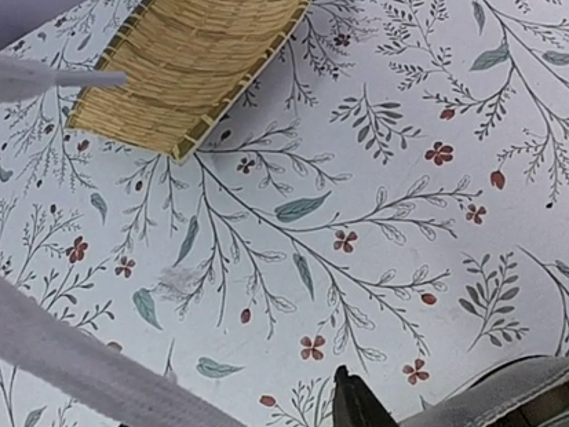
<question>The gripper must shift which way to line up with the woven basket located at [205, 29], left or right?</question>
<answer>Left</answer>
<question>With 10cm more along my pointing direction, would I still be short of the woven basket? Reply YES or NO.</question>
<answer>YES</answer>
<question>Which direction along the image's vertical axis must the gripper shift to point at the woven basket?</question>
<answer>Up</answer>
